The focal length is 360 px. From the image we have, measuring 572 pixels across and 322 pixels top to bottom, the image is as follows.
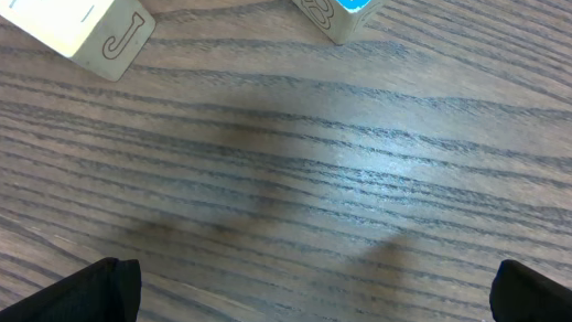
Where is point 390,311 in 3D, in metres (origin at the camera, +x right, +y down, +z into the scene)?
(0.042, 0.060, 0.141)

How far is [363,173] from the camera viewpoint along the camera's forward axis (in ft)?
0.472

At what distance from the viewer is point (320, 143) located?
0.145 m

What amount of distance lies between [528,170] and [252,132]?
0.115 m

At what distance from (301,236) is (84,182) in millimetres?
89

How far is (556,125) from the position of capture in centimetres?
14.4

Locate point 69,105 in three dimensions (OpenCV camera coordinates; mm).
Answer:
(-87, -22, 146)

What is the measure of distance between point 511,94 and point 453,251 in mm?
70

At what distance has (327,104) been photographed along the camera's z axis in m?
0.145

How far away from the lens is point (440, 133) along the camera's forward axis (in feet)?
0.473

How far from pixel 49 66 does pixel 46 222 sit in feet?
0.204

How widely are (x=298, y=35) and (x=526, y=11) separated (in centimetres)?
9.9

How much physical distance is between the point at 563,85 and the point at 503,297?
0.351 feet

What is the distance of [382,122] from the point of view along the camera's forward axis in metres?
0.145

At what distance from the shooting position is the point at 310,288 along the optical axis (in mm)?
142

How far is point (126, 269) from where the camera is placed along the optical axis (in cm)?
9.8

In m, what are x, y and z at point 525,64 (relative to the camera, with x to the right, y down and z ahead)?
(0.101, -0.041, 0.145)

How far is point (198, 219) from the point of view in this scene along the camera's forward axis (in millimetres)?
144
